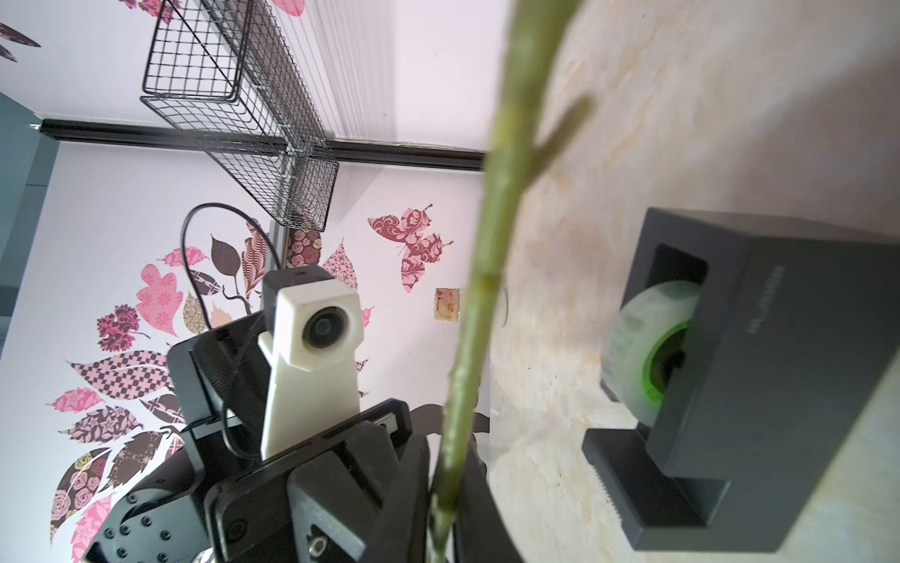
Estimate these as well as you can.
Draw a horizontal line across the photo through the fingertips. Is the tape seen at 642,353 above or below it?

above

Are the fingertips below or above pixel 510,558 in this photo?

above

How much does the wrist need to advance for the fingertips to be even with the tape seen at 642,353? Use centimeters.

2.5 centimeters

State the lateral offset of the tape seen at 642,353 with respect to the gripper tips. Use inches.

right by 2.8 inches

